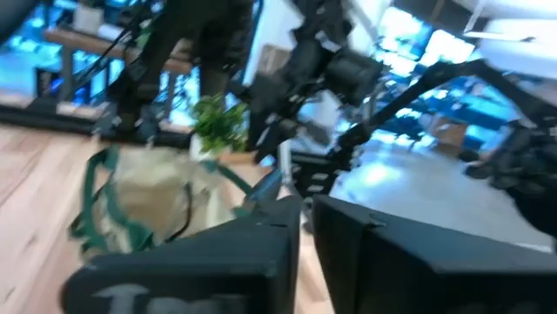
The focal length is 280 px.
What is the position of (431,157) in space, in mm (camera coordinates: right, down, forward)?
(2769, -48, 5148)

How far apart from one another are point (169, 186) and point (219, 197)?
93 mm

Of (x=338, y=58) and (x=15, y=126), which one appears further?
(x=15, y=126)

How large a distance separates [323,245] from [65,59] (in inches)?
84.72

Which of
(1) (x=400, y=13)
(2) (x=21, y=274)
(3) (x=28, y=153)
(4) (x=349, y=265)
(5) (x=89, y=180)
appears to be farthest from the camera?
(1) (x=400, y=13)

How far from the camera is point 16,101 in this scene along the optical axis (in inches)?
25.45

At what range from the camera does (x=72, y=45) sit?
5.298ft

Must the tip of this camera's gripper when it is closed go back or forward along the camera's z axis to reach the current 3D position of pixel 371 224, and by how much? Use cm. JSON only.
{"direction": "back", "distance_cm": 4.2}

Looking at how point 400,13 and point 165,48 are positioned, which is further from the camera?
point 400,13

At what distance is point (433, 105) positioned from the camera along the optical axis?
15.603 feet

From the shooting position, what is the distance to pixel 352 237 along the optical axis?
0.236 feet

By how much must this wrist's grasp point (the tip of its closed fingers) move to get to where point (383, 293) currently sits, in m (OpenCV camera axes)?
(0.007, 0.004, -0.062)

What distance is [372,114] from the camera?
2.670ft

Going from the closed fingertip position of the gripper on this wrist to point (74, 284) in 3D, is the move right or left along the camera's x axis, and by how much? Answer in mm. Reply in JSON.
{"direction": "left", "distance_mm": 35}

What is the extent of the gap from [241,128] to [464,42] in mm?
5704

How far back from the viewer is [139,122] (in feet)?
2.168

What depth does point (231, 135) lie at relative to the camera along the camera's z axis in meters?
0.621

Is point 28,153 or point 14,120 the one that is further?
point 14,120

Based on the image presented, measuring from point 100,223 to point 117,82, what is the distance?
0.476m

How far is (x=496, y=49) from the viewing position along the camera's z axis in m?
4.545

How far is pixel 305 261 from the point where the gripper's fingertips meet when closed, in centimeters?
39.1

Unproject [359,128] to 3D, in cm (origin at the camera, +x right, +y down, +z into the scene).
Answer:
(23.3, -9.2, 82.8)

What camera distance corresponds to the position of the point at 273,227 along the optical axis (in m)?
0.070

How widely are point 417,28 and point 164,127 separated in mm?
5268

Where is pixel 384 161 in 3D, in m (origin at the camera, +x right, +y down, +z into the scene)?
(1.584, 0.027, 4.298)

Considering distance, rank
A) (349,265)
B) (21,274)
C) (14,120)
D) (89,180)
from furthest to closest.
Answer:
(14,120)
(21,274)
(89,180)
(349,265)

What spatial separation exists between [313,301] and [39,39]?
5032 mm
